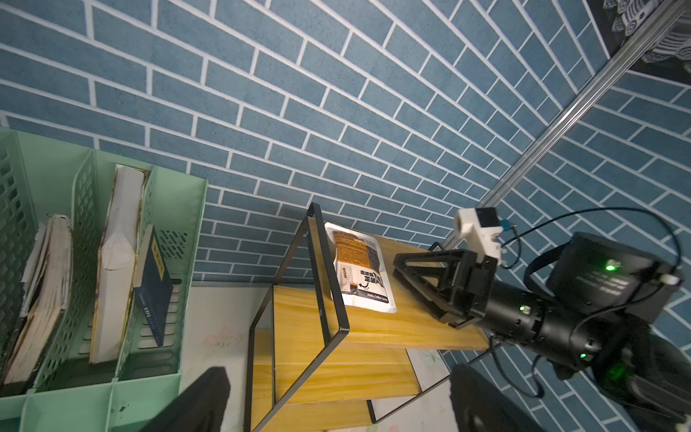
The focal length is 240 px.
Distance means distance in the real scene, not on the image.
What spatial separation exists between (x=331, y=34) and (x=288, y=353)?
0.475 metres

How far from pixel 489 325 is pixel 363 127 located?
1.295ft

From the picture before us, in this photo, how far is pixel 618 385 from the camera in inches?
8.07

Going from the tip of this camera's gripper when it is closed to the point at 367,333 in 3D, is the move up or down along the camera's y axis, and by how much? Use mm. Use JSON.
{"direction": "down", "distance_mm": 59}

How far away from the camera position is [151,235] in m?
0.417

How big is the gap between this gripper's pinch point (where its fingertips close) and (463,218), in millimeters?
246

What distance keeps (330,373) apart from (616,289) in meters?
0.365

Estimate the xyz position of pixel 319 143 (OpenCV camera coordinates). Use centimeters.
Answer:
(-3.8, -16.4, 48.5)

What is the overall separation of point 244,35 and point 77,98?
244 millimetres

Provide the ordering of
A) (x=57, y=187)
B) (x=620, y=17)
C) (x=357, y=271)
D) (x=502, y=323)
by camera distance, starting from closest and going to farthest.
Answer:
1. (x=502, y=323)
2. (x=357, y=271)
3. (x=57, y=187)
4. (x=620, y=17)

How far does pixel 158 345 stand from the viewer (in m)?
0.459

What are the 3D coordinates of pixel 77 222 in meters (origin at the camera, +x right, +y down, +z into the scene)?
(-0.382, -0.014, 0.355)

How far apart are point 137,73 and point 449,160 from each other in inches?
25.35

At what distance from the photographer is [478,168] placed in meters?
0.689

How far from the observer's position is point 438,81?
478mm

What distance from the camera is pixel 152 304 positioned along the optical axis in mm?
406

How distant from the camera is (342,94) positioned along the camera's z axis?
436 mm

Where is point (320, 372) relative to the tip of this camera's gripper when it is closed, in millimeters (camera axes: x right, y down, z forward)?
(-29, 167, 304)

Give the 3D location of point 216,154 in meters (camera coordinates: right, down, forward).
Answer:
(-0.220, -0.129, 0.438)

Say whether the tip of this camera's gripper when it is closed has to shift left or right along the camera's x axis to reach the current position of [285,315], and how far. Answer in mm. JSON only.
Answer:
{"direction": "left", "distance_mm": 96}

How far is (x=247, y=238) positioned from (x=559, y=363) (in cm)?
56.7

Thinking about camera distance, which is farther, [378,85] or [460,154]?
[460,154]

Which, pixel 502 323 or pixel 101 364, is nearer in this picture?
pixel 502 323

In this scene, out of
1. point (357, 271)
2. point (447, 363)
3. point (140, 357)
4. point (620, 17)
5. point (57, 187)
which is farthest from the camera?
point (447, 363)

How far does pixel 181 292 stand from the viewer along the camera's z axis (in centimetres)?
55.5

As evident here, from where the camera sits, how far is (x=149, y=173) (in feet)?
1.303
